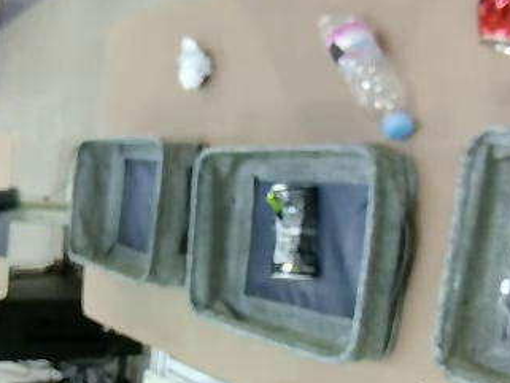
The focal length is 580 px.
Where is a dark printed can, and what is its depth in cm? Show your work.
Location: (291, 202)
Edge pixels: (291, 186), (296, 279)
Size in the image = sqrt((296 - 291)**2 + (279 - 186)**2) = 93 px
Actual size ~ 11.0 cm
Depth = focal length * actual size / size in the image = 580 * 11.0 / 93 = 68.6 cm
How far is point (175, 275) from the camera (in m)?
0.873
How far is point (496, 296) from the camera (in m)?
0.499
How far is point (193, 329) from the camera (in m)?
0.897
